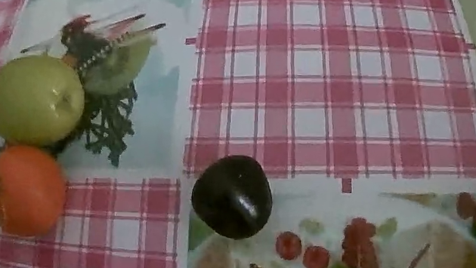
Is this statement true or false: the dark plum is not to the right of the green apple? False.
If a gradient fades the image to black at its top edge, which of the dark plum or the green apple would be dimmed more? The green apple.
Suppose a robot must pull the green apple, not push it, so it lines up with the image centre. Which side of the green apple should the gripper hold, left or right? Right.
